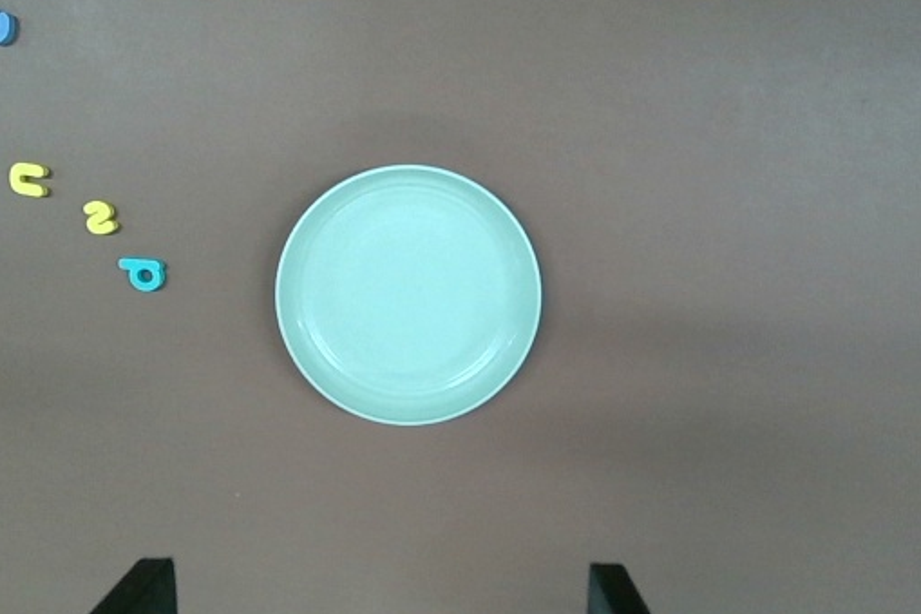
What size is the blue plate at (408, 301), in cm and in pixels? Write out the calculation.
Physical size ≈ 19.7 cm
Edges: (275, 295), (540, 295)
Apparent size = 540 − 275 = 265 px
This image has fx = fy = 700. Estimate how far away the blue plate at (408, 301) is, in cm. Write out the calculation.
Depth = focal length × physical size ÷ apparent size = 700 × 19.7 ÷ 265 = 52.0 cm
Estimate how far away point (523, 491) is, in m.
0.585
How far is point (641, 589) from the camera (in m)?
0.609
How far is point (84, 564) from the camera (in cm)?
59.7
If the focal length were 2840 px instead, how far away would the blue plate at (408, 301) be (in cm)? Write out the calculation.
Depth = focal length × physical size ÷ apparent size = 2840 × 19.7 ÷ 265 = 211.1 cm
